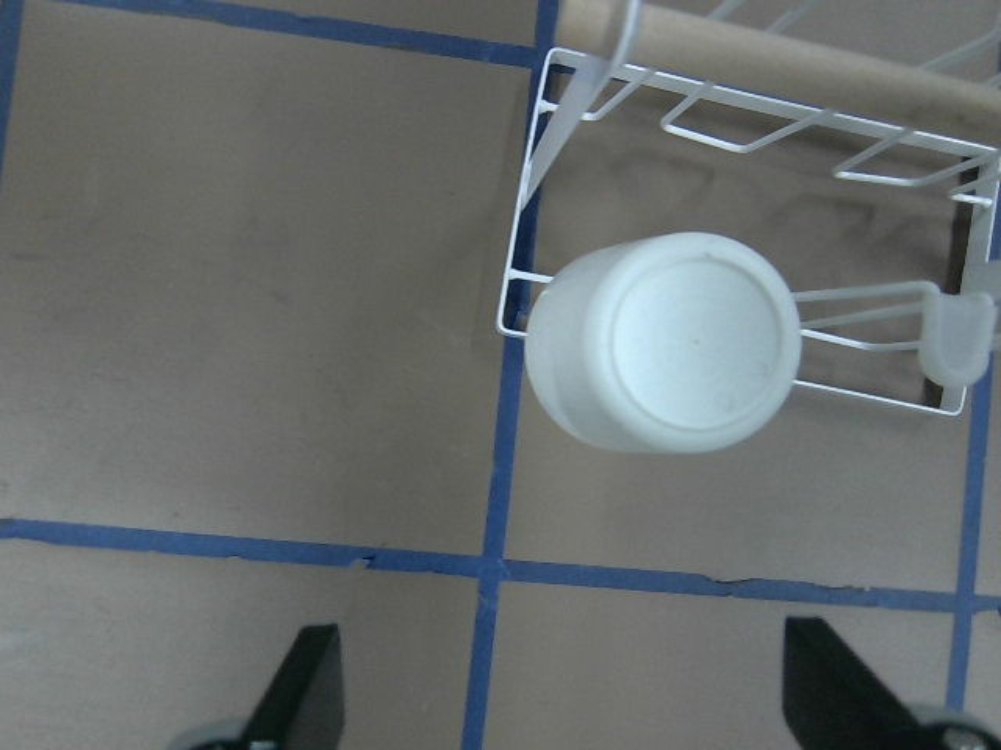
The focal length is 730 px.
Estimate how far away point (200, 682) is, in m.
0.325
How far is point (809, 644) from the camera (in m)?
0.133
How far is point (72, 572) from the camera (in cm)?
32.0
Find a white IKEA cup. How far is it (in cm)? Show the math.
Position in the image: (663, 363)
Opposite edges: (663, 236), (663, 452)
Size in pixels = 452 - 236 = 216 px
Physical size ≈ 5.5 cm
Depth = focal length * physical size / size in pixels = 730 * 5.5 / 216 = 18.6 cm
